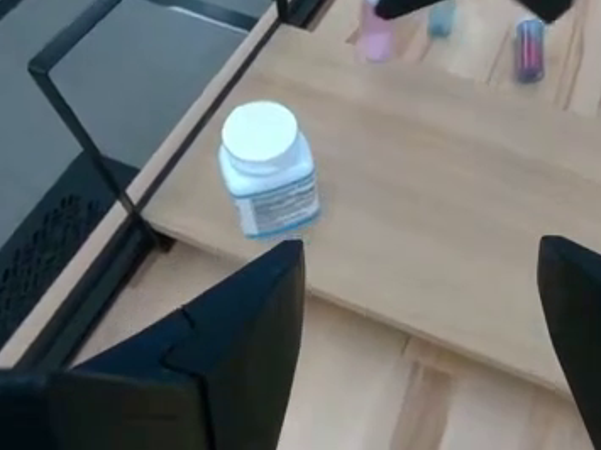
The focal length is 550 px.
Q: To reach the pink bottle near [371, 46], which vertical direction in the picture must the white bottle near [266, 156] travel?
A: Up.
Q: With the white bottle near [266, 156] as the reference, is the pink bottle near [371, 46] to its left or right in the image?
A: Right.
